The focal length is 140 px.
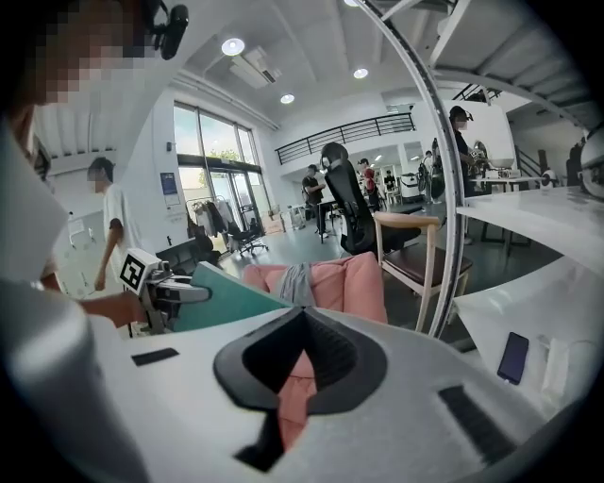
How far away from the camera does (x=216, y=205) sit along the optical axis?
9.700 ft

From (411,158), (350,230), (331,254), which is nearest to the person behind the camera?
(350,230)

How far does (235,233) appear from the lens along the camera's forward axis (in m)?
3.215

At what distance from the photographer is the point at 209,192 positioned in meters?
3.327

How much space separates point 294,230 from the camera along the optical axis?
4.514 metres

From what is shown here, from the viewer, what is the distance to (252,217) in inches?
145.72

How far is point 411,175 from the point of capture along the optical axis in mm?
4019

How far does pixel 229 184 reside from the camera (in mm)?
4007

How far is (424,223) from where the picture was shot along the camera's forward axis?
38.4cm

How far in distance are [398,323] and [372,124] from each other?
21.452 feet

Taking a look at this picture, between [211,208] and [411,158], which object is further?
[411,158]

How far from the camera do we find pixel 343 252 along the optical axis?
2.034 m

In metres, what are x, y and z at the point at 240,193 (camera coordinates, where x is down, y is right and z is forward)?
(-1.424, -2.075, 4.349)

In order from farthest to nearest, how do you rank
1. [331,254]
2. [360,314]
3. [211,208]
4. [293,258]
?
[211,208] > [293,258] > [331,254] > [360,314]

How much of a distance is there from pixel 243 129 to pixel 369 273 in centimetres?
663.1

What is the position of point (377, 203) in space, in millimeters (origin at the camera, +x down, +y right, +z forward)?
(-1001, 2171, 3873)

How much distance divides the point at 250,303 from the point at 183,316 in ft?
0.492

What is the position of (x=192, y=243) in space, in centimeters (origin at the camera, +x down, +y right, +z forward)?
(12.6, -209.0, 227.8)

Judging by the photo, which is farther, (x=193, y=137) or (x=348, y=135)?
(x=348, y=135)

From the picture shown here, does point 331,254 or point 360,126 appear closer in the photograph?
point 331,254

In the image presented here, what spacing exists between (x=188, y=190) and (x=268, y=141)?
14.349ft

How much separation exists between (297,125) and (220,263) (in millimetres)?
6084

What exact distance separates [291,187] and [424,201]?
540.6 cm
